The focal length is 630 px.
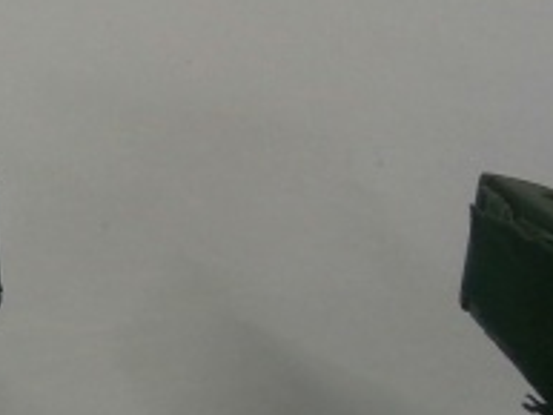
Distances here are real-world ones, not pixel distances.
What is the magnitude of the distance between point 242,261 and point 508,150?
8.3cm

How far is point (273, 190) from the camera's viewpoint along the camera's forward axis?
0.158 m

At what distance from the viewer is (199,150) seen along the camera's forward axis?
160 mm

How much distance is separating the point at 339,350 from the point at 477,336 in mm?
32

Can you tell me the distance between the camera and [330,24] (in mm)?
195

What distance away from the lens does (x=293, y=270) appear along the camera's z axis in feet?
0.483

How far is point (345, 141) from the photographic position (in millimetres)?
171

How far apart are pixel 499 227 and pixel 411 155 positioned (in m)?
0.084

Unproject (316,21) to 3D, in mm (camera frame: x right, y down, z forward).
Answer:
(12, -58, 195)

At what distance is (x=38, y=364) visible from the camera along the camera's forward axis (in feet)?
0.407

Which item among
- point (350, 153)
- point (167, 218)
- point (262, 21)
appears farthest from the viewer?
point (262, 21)

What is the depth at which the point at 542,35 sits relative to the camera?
21.0cm

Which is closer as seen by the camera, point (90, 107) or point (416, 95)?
point (90, 107)

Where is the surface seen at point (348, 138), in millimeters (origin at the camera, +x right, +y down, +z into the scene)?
(19, -19, 172)

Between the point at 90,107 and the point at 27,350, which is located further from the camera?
the point at 90,107

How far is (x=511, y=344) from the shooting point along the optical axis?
91 millimetres

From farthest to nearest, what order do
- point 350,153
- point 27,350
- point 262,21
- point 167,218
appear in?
1. point 262,21
2. point 350,153
3. point 167,218
4. point 27,350

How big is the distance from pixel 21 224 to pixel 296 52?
0.095m

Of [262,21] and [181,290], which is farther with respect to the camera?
[262,21]

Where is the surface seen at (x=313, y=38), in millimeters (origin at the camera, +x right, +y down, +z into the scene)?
(11, -51, 191)

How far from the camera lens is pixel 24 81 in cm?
16.2

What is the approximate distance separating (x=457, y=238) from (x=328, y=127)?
4.3 centimetres

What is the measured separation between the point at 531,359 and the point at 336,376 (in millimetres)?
55
